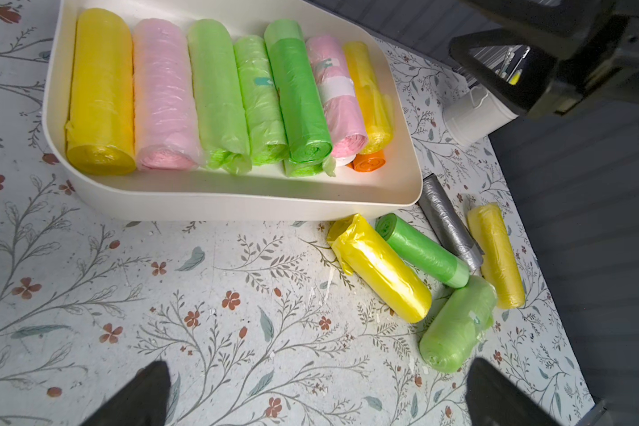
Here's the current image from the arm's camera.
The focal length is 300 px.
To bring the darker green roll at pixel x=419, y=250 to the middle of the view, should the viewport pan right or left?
Right
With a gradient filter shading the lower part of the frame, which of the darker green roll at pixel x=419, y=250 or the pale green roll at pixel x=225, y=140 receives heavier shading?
The darker green roll
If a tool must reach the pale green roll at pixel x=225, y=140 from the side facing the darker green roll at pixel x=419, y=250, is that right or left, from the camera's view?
Right
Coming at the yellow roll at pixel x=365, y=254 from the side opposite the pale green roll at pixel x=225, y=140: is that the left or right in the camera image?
Right
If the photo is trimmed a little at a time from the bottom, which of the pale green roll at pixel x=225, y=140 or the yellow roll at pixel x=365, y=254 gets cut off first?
The yellow roll
